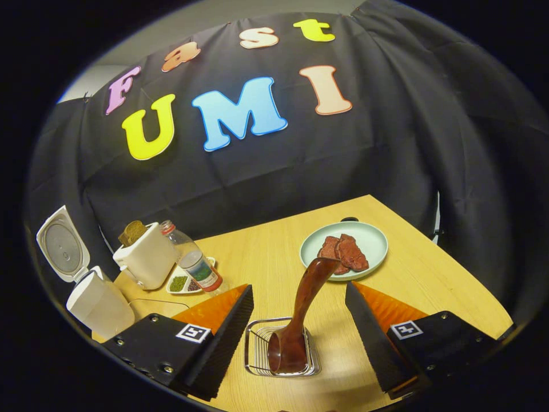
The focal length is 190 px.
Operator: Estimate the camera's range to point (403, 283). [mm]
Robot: It's about 240 mm away.
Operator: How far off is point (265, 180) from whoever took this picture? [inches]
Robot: Point (265, 180) sits about 29.2 in away.
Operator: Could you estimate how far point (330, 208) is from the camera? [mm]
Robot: That's 622 mm.
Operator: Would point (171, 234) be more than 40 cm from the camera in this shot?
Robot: no
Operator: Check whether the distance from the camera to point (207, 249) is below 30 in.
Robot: yes
